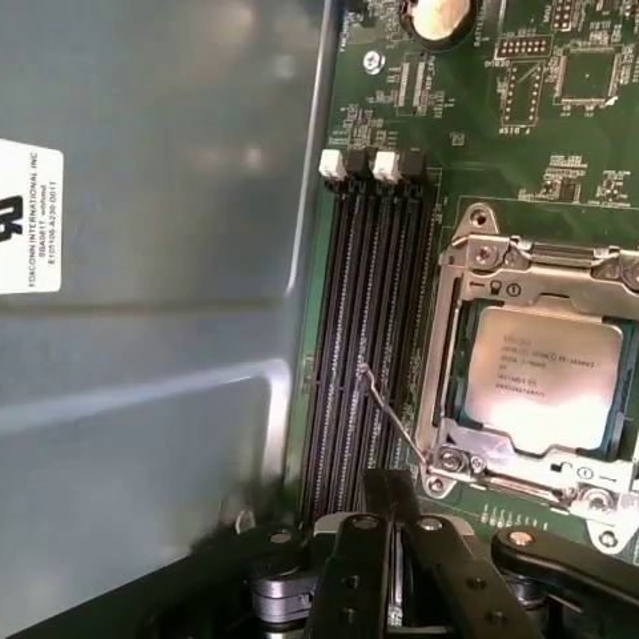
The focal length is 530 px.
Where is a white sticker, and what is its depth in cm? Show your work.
Position in the image: (21, 173)
Opposite edges: (20, 291), (23, 143)
Span in the image = √((23 − 20)² + (291 − 143)²) = 148 px
True span ≈ 3.0 cm
Depth = focal length × true span ÷ span in the image = 530 × 3.0 ÷ 148 = 10.7 cm
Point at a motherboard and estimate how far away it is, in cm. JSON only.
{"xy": [546, 200], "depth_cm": 16.5}
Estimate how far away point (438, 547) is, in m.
0.10
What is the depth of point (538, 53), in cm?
16.4
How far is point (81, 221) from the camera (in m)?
0.12
